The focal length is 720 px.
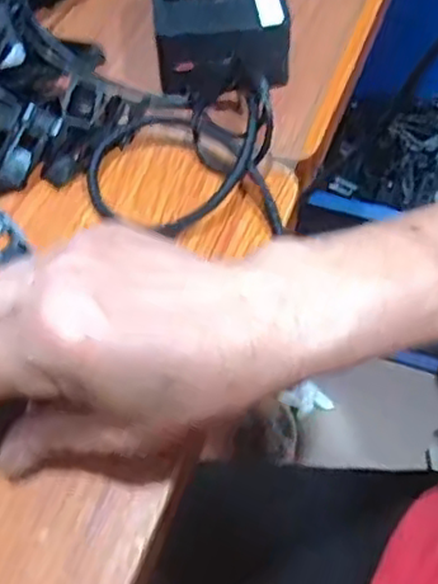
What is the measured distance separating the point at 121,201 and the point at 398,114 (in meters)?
0.779

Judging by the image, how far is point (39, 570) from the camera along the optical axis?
0.281 metres

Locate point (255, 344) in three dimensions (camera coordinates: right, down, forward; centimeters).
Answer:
(1.3, 1.8, 25.3)

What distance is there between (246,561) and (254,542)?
0.012 meters

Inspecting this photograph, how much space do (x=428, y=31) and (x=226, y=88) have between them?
0.676 m

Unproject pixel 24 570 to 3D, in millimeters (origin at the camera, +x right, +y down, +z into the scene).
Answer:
(-72, 102, 282)

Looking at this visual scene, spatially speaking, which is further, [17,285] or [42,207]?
[42,207]

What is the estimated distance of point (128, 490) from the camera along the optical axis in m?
0.292

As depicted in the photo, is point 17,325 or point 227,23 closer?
point 17,325

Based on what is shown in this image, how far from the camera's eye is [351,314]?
0.262 m

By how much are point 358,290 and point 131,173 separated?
151 mm

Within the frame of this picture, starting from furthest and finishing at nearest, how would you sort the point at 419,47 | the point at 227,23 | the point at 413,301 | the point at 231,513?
1. the point at 419,47
2. the point at 231,513
3. the point at 227,23
4. the point at 413,301

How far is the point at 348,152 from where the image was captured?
3.307 ft

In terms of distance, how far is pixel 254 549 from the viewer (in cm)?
43.5

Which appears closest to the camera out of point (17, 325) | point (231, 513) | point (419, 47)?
point (17, 325)

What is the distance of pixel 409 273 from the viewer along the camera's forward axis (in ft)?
0.904

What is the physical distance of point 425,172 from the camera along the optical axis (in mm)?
993

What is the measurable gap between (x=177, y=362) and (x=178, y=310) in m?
0.017

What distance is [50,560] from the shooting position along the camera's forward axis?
0.928 feet

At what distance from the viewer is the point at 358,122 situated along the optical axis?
1.034 metres

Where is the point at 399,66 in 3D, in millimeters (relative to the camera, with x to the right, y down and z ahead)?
(259, -323, 1003)

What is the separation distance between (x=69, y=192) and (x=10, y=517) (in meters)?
0.155

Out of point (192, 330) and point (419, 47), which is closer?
point (192, 330)
